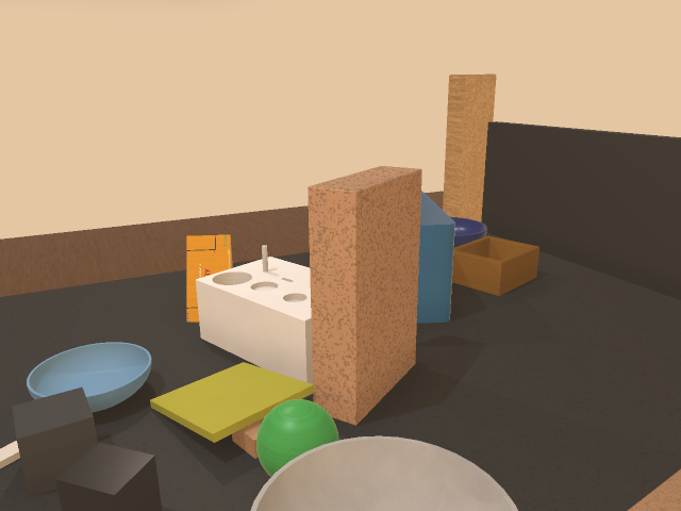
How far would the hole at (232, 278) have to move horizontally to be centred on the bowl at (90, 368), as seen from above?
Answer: 15.7 centimetres
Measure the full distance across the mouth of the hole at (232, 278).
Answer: 4.2 centimetres
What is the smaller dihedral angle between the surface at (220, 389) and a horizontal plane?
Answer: 10 degrees
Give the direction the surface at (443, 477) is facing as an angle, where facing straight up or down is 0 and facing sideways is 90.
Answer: 62 degrees
